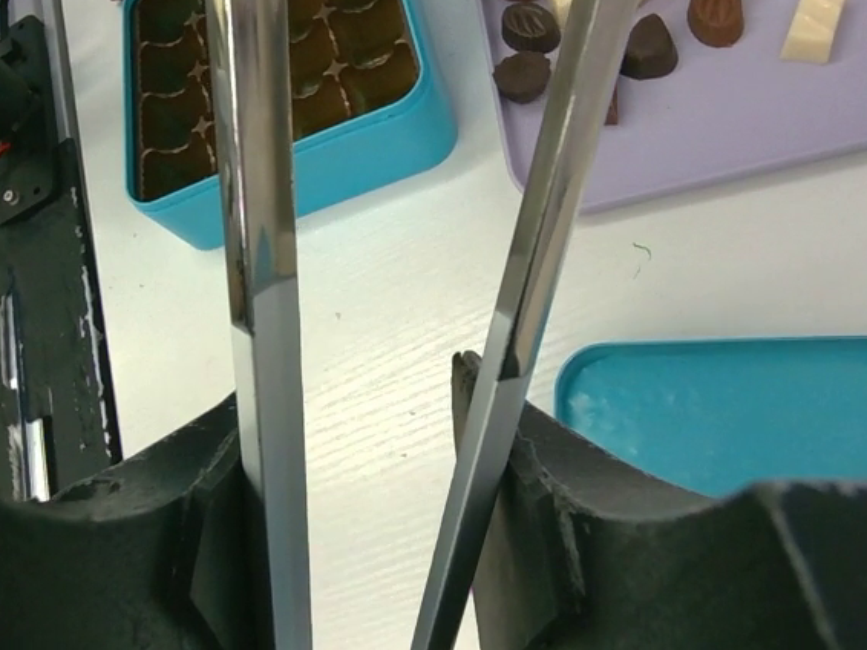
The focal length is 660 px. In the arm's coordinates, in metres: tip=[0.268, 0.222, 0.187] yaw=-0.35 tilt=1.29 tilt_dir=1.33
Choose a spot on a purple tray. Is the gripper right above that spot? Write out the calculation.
Purple tray: pixel (751, 114)
Spot straight below the gripper: (506, 461)
Gap right in the picture ≈ 0.130 m
Gap up in the picture ≈ 0.157 m
Picture right, in the arm's axes = (cos(yaw), sin(yaw)) = (cos(-0.35), sin(-0.35)) = (0.939, -0.343)
Picture up, in the arm's axes = (-sin(yaw), cos(yaw)) = (0.343, 0.939)
Move = gap right × picture right + gap up × picture up = 0.130 × (0.939, -0.343) + 0.157 × (0.343, 0.939) = (0.176, 0.103) m
Goal = tip + move = (0.268, 0.222) + (0.176, 0.103) = (0.444, 0.325) m
Length of the move = √(0.176² + 0.103²) = 0.204 m
Lined up (within 0.02 m)? 0.204 ≥ 0.02, so no
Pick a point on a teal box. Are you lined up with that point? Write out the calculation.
Teal box: pixel (372, 109)
Spot straight below the gripper: (506, 461)
Gap right in the picture ≈ -0.052 m
Gap up in the picture ≈ 0.180 m
Picture right, in the arm's axes = (cos(yaw), sin(yaw)) = (cos(-0.35), sin(-0.35)) = (0.939, -0.343)
Picture up, in the arm's axes = (-sin(yaw), cos(yaw)) = (0.343, 0.939)
Move = gap right × picture right + gap up × picture up = -0.052 × (0.939, -0.343) + 0.180 × (0.343, 0.939) = (0.013, 0.187) m
Goal = tip + move = (0.268, 0.222) + (0.013, 0.187) = (0.281, 0.409) m
Length of the move = √(0.013² + 0.187²) = 0.187 m
Lined up (within 0.02 m)? 0.187 ≥ 0.02, so no
